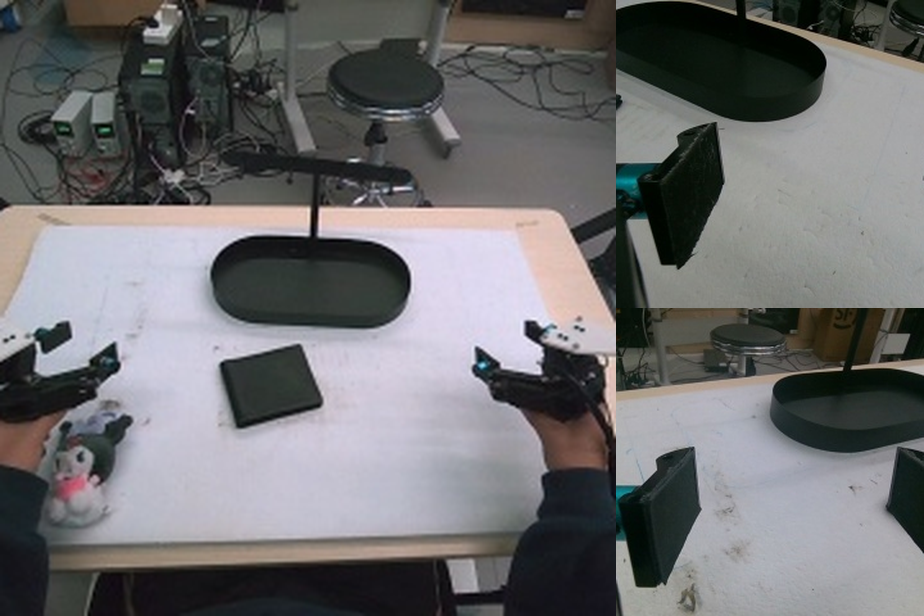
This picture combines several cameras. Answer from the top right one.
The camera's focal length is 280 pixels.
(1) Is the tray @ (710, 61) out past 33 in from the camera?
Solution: Nope.
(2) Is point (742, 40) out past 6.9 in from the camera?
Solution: Yep.
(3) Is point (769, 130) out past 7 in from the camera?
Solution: Yep.
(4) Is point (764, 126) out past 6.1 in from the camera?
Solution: Yep.
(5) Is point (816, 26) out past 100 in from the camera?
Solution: Nope.
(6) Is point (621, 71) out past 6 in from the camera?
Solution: Yep.
